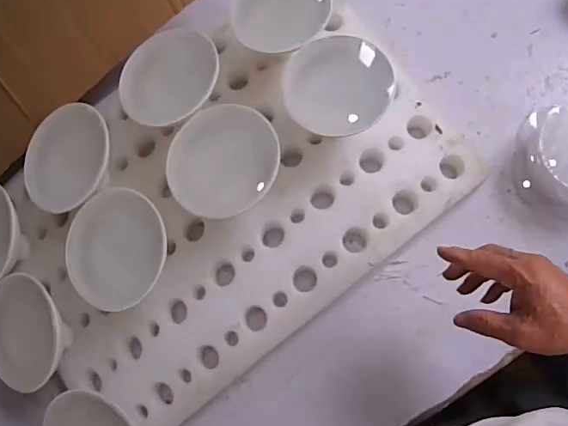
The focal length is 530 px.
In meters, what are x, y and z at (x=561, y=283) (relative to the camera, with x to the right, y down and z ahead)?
(0.207, 0.056, 0.359)

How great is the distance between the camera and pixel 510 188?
59.7 cm

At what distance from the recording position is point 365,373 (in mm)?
565

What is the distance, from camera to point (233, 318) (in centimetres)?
57.0

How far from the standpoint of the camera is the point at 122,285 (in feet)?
1.587

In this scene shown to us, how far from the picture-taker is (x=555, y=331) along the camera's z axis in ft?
1.138

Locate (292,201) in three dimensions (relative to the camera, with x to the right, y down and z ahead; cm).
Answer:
(1.0, -1.2, 59.5)

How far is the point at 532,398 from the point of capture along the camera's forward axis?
1.578 ft

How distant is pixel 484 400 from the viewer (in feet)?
1.689

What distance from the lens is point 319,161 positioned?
604 mm

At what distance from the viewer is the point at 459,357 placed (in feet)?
1.800

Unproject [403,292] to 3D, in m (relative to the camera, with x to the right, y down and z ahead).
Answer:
(0.132, 0.089, 0.581)
